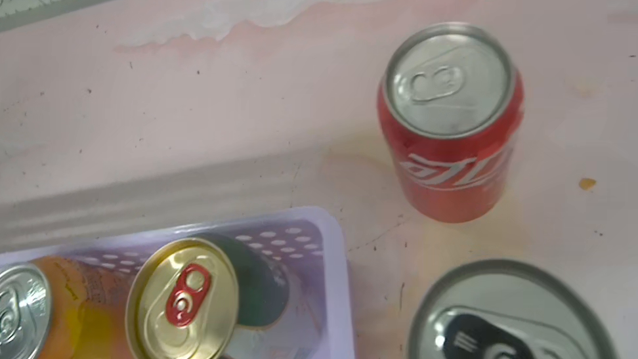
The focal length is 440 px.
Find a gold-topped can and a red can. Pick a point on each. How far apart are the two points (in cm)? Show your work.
Gold-topped can: pixel (223, 329), depth ≈ 18.0 cm
Red can: pixel (451, 88), depth ≈ 19.0 cm
Difference across the image ≈ 13.4 cm
Depth difference = 19.0 - 18.0 = 1.0 cm
Straight-line distance = sqrt(difference across the image^2 + depth difference^2) = sqrt(13.4^2 + 1.0^2) = 13.4 cm
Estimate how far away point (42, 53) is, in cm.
47.8
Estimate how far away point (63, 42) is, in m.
0.473
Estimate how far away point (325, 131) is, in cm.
33.3
